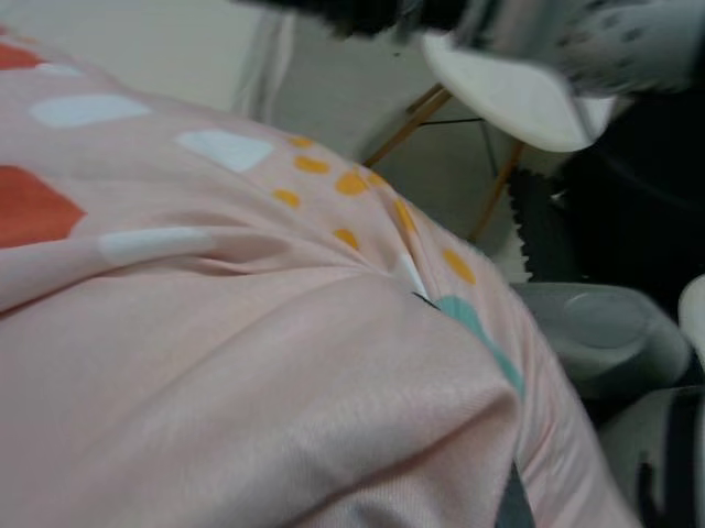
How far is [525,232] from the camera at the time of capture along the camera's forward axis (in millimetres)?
1197

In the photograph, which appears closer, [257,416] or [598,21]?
[257,416]

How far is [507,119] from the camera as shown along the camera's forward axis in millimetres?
793

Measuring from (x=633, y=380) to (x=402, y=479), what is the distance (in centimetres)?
35.3

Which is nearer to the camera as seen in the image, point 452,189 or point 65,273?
point 65,273

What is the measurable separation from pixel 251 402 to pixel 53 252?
0.051 meters

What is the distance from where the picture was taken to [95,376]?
73 millimetres

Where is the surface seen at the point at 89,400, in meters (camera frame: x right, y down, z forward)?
(-0.043, 0.022, 0.072)

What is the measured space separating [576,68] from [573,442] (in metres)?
0.210

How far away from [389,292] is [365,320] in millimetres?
13

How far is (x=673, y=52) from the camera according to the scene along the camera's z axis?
225mm

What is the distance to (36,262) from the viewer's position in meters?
0.082

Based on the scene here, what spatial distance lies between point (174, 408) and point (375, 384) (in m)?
0.030

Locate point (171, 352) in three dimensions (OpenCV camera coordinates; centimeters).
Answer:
(-2.9, 1.4, 7.0)

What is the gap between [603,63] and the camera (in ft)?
0.780

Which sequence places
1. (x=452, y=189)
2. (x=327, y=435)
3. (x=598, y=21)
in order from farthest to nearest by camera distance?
1. (x=452, y=189)
2. (x=598, y=21)
3. (x=327, y=435)

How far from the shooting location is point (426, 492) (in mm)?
65

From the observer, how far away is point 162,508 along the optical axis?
0.235 feet

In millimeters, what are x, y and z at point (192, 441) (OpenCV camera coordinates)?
(-24, 26, 65)

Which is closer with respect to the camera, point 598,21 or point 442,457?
point 442,457

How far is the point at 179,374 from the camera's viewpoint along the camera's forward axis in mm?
68

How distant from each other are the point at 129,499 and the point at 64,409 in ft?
0.061

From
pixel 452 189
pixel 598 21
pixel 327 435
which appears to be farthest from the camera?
pixel 452 189
